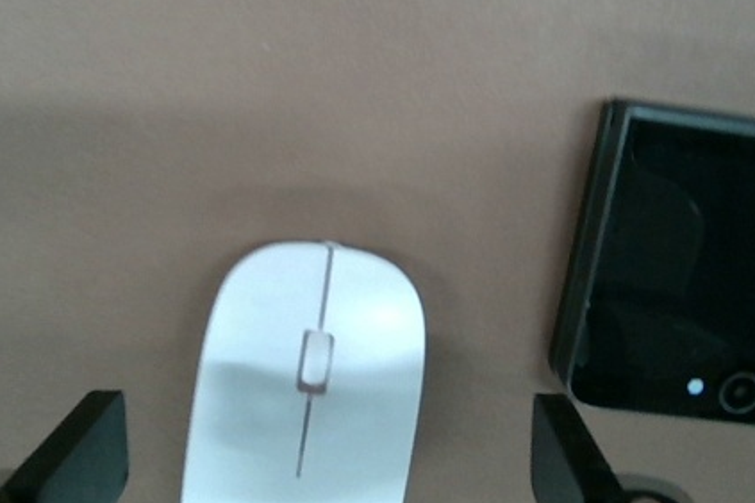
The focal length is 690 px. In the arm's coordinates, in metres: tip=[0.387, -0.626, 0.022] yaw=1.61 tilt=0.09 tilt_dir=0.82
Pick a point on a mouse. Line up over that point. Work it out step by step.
Mouse: pixel (309, 368)
Where the gripper would land: (330, 426)
Offset right in the picture ≈ -0.004 m
Offset up in the picture ≈ 0.015 m
Picture right, in the arm's axes = (cos(yaw), sin(yaw)) = (cos(1.61), sin(1.61)) = (-0.039, 0.999)
Picture up, in the arm's axes = (-sin(yaw), cos(yaw)) = (-0.999, -0.039)
Move = offset right * picture right + offset up * picture up = -0.004 * (-0.039, 0.999) + 0.015 * (-0.999, -0.039) = (-0.015, -0.005) m
Target = tip + move = (0.387, -0.626) + (-0.015, -0.005) = (0.372, -0.631) m
Distance to move = sqrt((-0.015)^2 + (-0.005)^2) = 0.016 m
Lined up already (within 0.02 m)? 0.016 < 0.02, so yes
